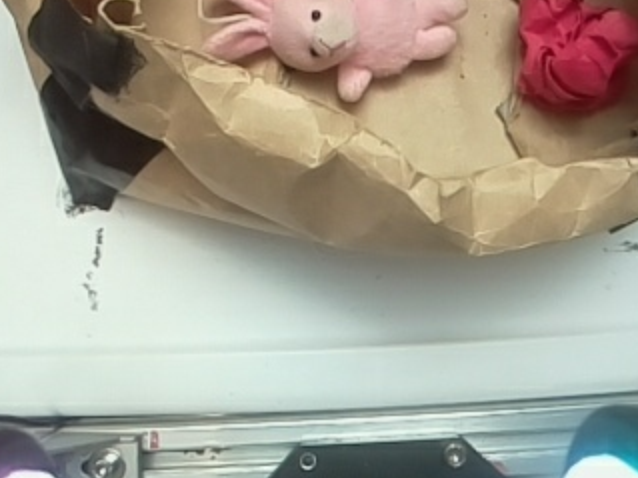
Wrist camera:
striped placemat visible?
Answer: No
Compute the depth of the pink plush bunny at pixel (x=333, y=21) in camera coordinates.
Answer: 11.0 inches
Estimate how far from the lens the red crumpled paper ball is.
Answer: 10.9 inches
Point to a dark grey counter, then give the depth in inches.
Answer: Can't see any dark grey counter
